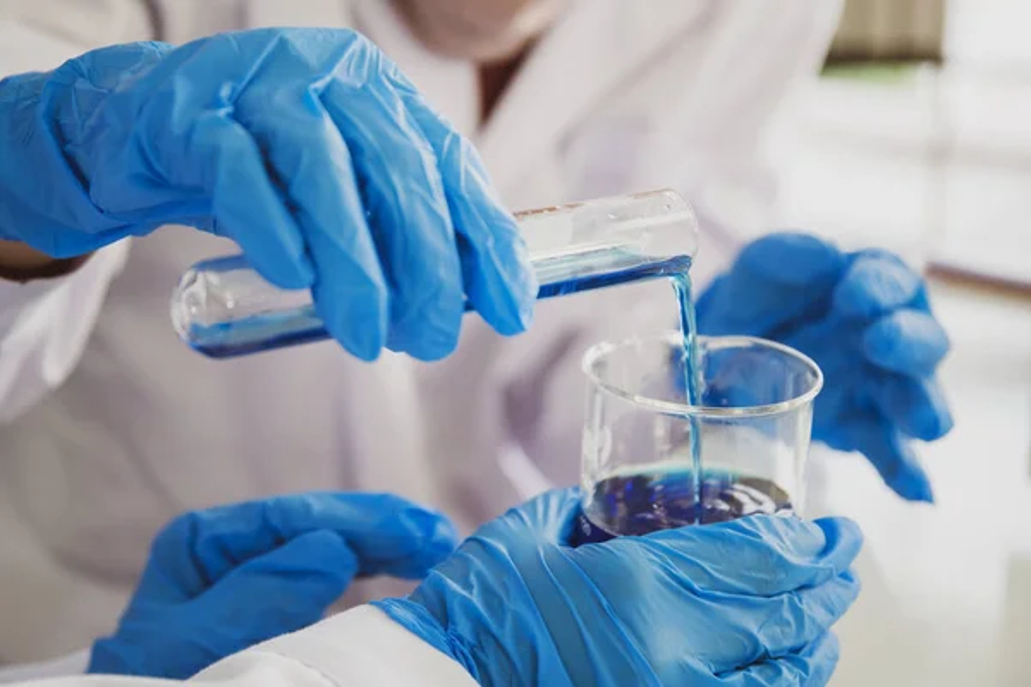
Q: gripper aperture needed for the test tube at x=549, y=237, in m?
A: 0.022m
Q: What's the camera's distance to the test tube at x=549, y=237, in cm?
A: 47.3cm
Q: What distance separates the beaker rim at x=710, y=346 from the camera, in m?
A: 0.554m
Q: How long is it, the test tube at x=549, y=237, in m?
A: 0.143m
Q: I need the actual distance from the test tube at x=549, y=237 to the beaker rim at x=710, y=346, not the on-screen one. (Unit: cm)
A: 10.1cm
